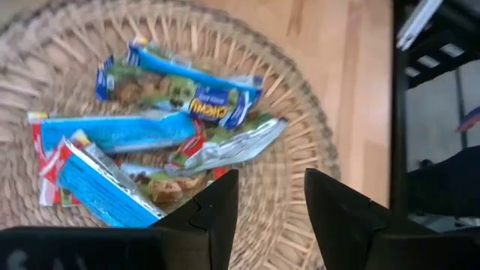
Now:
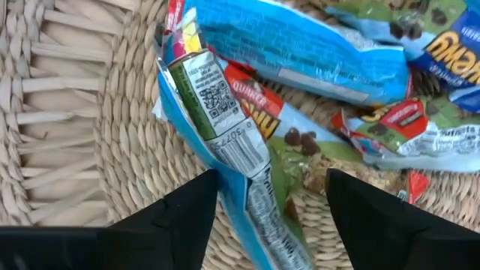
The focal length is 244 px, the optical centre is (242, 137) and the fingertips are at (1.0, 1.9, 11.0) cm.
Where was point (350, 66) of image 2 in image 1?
[153, 131]
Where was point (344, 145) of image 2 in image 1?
[162, 171]
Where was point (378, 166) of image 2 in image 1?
[183, 175]
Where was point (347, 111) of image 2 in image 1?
[168, 151]
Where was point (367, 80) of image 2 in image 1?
[166, 134]
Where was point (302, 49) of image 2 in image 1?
[121, 133]
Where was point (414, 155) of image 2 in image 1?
[216, 161]
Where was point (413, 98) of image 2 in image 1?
[198, 133]
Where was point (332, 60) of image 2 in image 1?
[141, 132]
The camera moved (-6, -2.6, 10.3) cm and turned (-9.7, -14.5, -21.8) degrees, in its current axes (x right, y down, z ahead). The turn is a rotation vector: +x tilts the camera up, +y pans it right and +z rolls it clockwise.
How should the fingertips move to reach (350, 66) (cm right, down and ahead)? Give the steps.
In image 1: (153, 131)
Lens distortion: small
Corrected for the turn = (153, 131) rotated by (9.7, 14.5, 21.8) degrees = (231, 71)
Disparity in x = 231 − 350 = -119 px
Pixels from centre = 231 − 242 = -11 px
Depth = (focal length × move right − pixels from centre × move ahead) / disparity = (244 × (-6) − (-11) × 10.3) / (-119) = (-1464 − (-113.3)) / (-119) = -1350.7 / (-119) = 11.4 cm
Right of the camera = (x − centre x) × depth / focal length = (350 − 242) × 11.4 / 244 = 5.0 cm
Down from the camera = (y − centre y) × depth / focal length = (66 − 137) × 11.4 / 244 = -3.3 cm
Offset = (right, down, depth) − fingertips = (5.0, -3.3, 11.4) − (1.0, 1.9, 11.0) = (4.0, -5.2, 0.4) cm
Between the fingers? no
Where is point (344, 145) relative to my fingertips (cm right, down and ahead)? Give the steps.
In image 1: (162, 171)
Lens distortion: small
Corrected for the turn = (162, 171) rotated by (9.7, 14.5, 21.8) degrees = (226, 110)
Disparity in x = 226 − 344 = -118 px
Pixels from centre = 226 − 242 = -16 px
Depth = (focal length × move right − pixels from centre × move ahead) / disparity = (244 × (-6) − (-16) × 10.3) / (-118) = (-1464 − (-164.8)) / (-118) = -1299.2 / (-118) = 11.0 cm
Right of the camera = (x − centre x) × depth / focal length = (344 − 242) × 11.0 / 244 = 4.6 cm
Down from the camera = (y − centre y) × depth / focal length = (145 − 137) × 11.0 / 244 = 0.4 cm
Offset = (right, down, depth) − fingertips = (4.6, 0.4, 11.0) − (1.0, 1.9, 11.0) = (3.6, -1.5, 0.0) cm
Between the fingers? maybe
